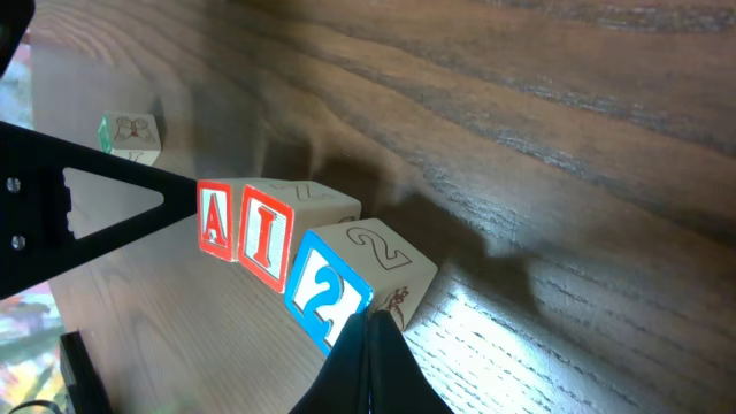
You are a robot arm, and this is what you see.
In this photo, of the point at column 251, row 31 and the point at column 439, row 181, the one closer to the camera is the point at column 439, row 181.
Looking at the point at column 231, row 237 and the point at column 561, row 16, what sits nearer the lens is the point at column 561, row 16.
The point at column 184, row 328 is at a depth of 0.255 metres.
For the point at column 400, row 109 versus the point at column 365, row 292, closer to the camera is the point at column 365, row 292.
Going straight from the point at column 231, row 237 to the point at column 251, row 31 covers 0.100 metres.
